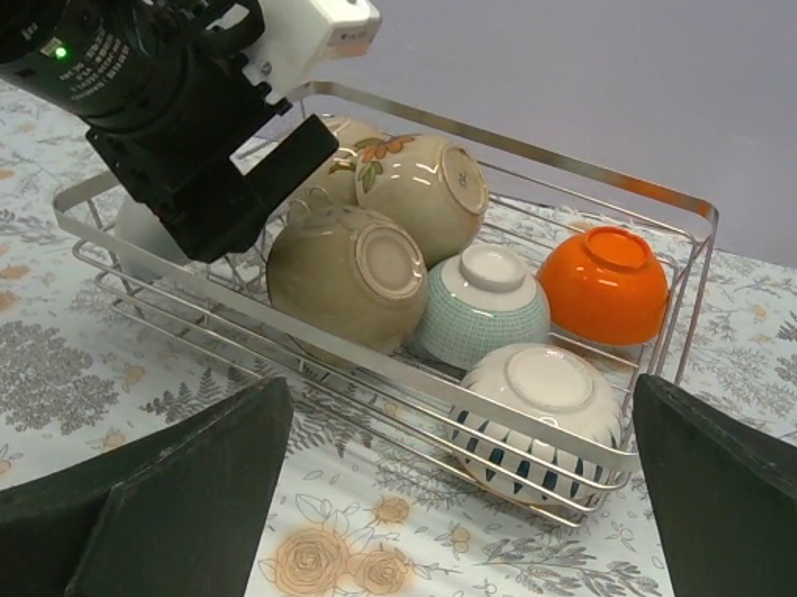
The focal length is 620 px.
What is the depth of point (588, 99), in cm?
65.5
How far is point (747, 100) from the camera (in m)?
0.615
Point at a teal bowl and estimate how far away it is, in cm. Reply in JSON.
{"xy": [485, 307], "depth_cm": 43.2}
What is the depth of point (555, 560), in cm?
36.9
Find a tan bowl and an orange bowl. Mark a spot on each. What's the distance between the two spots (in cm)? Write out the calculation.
Tan bowl: at (349, 275), depth ≈ 37.0 cm
Orange bowl: at (602, 283), depth ≈ 47.3 cm
Gap across the image ≈ 17.5 cm
Depth gap = 47.3 - 37.0 = 10.3 cm
Straight-line distance = √(gap across the image² + depth gap²) = √(17.5² + 10.3²) = 20.3 cm
